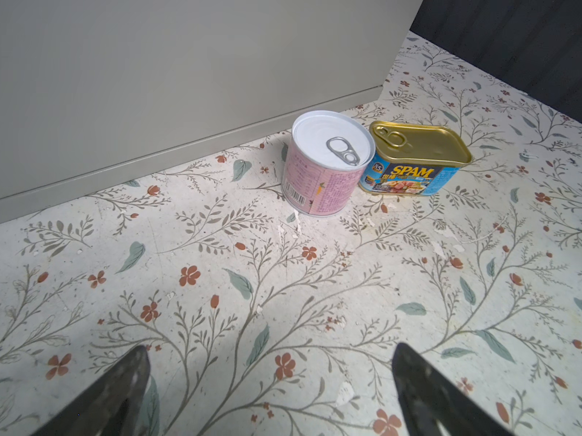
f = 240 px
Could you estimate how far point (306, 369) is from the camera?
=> 17.4 cm
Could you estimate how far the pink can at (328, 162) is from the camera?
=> 20.3 cm
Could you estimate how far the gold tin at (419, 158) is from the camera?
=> 24.7 cm
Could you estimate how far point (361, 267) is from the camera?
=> 22.6 cm
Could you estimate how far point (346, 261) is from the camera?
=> 22.7 cm
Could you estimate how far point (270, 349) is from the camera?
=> 17.6 cm
